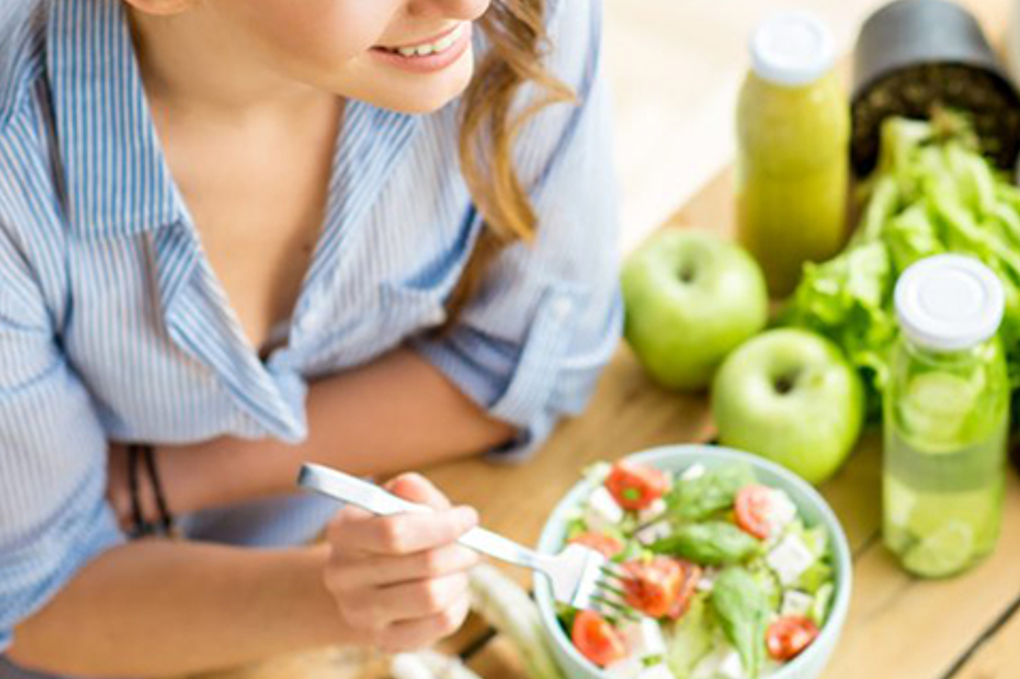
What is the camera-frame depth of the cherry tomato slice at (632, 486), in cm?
150.0
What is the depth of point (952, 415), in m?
1.437
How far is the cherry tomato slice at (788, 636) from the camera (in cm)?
140.8
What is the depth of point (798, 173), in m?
1.679
